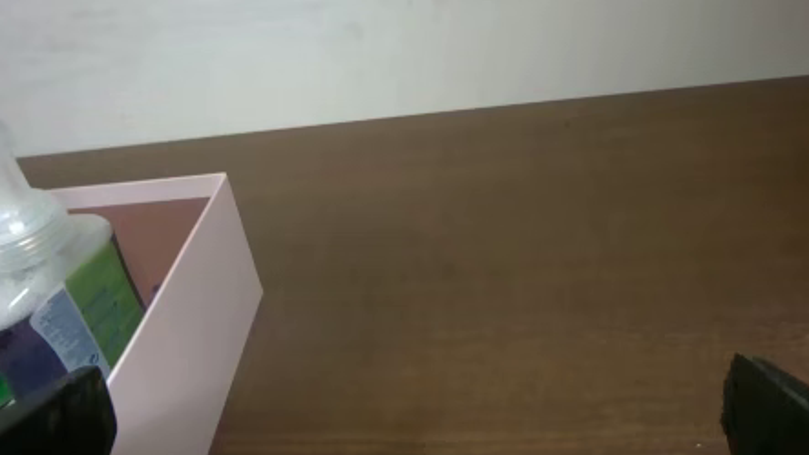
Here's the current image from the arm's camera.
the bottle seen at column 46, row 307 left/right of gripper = left
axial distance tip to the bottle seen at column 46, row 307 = 13.8 centimetres
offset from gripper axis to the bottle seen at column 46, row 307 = 15.4 centimetres to the left, 8.6 centimetres down
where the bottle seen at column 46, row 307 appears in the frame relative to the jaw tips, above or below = above
